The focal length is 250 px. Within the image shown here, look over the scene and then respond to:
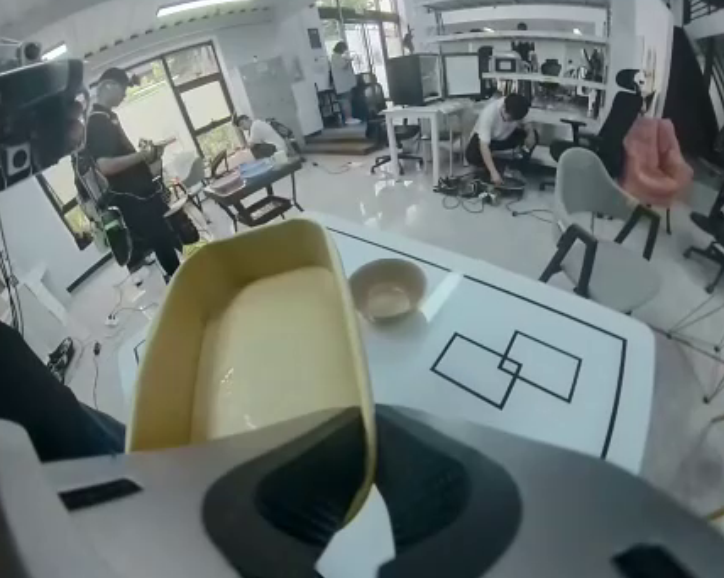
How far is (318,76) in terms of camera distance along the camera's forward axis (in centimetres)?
451.1

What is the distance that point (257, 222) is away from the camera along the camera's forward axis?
5.816ft

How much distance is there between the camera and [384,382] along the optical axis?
0.312 metres

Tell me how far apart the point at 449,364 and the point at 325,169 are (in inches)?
145.47

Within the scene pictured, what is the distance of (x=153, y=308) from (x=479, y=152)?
11.367ft

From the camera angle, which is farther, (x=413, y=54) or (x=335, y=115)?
(x=335, y=115)

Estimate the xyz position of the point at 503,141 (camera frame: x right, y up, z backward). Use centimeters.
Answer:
(132.8, 139.2, -200.6)

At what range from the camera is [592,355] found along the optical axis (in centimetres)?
26.0

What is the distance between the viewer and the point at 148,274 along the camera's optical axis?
2485 mm

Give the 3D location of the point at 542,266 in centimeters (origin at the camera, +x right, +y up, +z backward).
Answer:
(115.2, 14.1, -142.5)

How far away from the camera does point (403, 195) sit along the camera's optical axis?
94.71 inches

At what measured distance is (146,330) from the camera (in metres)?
0.464

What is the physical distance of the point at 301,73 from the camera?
4206 mm

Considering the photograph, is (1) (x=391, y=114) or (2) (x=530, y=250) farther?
(1) (x=391, y=114)

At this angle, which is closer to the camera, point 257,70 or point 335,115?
point 257,70

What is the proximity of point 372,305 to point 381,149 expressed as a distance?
3.899 m

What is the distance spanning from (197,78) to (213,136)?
111.2 centimetres

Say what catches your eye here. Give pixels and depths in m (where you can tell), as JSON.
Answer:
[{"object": "container", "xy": [261, 333]}, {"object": "small round tan bowl", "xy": [388, 291], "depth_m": 0.407}]
